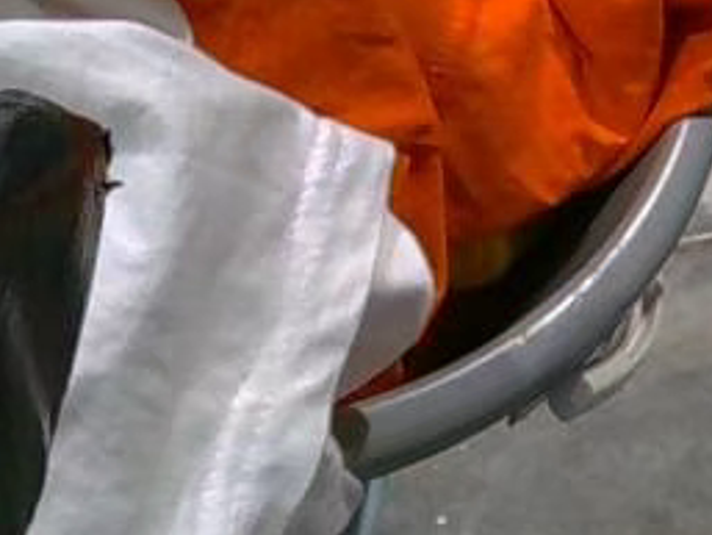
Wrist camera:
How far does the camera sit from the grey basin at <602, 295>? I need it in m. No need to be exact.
The depth is 0.28m.

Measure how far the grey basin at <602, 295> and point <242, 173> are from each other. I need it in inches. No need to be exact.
Somewhere around 4in.

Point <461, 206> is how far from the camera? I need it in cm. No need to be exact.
It's roughly 31cm from the lens.

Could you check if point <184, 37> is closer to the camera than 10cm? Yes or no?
No

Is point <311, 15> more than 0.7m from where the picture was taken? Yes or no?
No

